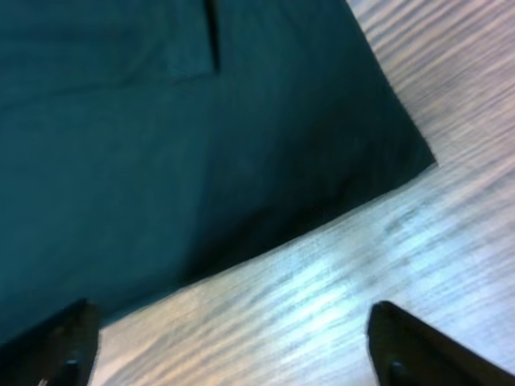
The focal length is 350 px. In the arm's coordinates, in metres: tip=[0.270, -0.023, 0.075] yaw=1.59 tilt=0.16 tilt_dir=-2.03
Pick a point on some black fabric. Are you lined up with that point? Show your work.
Black fabric: pixel (134, 137)
Spot straight below the gripper: (258, 204)
Error right in the picture ~ -0.061 m
Error up in the picture ~ 0.030 m
Picture right, in the arm's axes = (cos(yaw), sin(yaw)) = (cos(1.59), sin(1.59)) = (-0.019, 1.000)
Picture up, in the arm's axes = (-sin(yaw), cos(yaw)) = (-1.000, -0.019)
Move = error right * picture right + error up * picture up = -0.061 * (-0.019, 1.000) + 0.030 * (-1.000, -0.019) = (-0.029, -0.062) m
Goal = tip + move = (0.270, -0.023) + (-0.029, -0.062) = (0.241, -0.085) m
Distance to move = sqrt((-0.029)**2 + (-0.062)**2) = 0.068 m
Lined up (within 0.02 m)? 0.068 >= 0.02, so no
